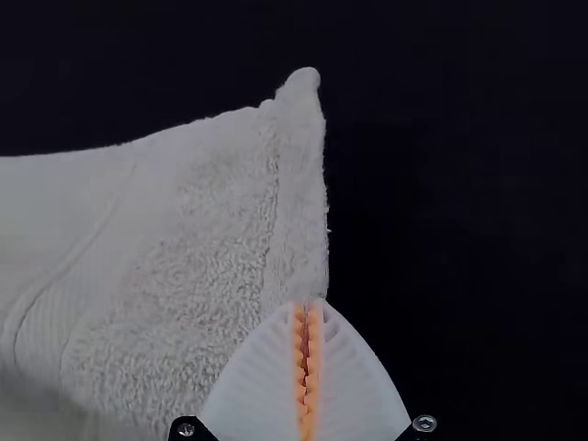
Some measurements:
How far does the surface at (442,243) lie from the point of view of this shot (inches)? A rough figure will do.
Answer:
about 8 inches
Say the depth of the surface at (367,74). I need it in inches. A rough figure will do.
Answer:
about 9 inches
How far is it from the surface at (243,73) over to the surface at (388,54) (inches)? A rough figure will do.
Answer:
about 3 inches
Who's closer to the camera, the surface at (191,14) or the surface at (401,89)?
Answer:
the surface at (401,89)
